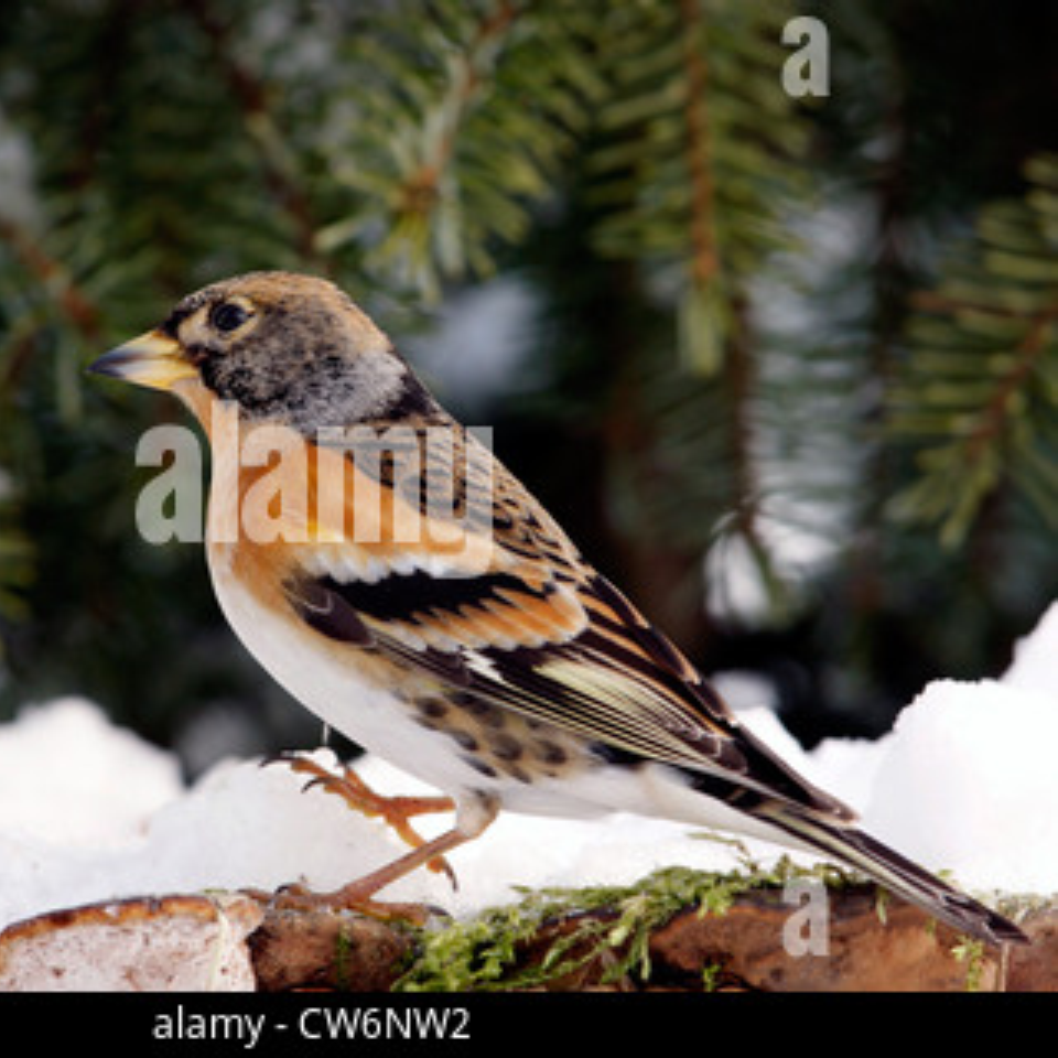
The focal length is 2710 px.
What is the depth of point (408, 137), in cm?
39.1
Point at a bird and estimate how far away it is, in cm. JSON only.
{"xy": [454, 603], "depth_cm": 37.1}
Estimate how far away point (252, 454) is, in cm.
40.1
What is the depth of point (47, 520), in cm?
48.2
